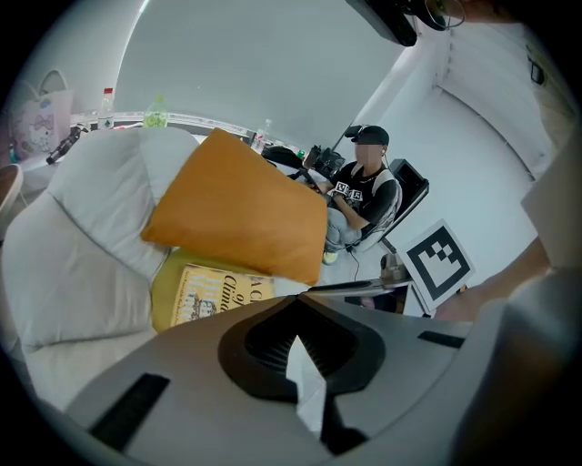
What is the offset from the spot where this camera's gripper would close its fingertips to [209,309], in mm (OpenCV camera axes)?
(-193, 120, 146)

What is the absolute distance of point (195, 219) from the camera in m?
0.25

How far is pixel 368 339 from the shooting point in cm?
4.8

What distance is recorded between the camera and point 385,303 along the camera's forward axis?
117 millimetres

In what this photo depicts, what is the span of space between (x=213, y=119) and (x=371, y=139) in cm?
80.3

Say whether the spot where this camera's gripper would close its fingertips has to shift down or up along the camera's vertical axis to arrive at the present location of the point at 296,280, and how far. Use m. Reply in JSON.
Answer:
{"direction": "down", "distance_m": 0.106}

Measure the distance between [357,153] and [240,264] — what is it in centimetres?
78.0

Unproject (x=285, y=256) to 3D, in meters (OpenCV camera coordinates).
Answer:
(-0.020, 0.063, 0.364)

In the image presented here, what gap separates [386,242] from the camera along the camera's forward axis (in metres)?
2.01

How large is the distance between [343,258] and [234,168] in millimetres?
1082

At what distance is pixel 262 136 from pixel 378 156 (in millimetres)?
633

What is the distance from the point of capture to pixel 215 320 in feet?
0.21

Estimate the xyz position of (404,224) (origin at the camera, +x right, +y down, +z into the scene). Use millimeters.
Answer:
(1720, -129, 1769)

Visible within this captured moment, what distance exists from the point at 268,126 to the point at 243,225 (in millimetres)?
637

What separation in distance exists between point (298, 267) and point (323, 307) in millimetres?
316

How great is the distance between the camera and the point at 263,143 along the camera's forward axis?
0.68 m

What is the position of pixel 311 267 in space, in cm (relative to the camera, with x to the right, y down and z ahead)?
(5.9, 10.7, 41.5)

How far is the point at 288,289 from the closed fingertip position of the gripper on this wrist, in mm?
346

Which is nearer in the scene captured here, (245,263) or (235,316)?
(235,316)

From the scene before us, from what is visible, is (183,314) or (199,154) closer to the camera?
(183,314)

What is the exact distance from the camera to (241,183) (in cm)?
31.8

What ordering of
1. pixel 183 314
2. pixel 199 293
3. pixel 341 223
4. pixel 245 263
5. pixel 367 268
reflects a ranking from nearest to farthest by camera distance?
pixel 183 314
pixel 199 293
pixel 245 263
pixel 341 223
pixel 367 268

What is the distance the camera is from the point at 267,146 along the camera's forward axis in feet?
2.58

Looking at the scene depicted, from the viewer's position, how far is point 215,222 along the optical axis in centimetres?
27.3

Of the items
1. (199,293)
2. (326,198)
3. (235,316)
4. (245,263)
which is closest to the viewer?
(235,316)

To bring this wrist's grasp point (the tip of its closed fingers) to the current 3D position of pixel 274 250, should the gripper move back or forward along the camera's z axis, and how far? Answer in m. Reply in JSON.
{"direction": "forward", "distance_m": 0.235}

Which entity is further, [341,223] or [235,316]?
[341,223]
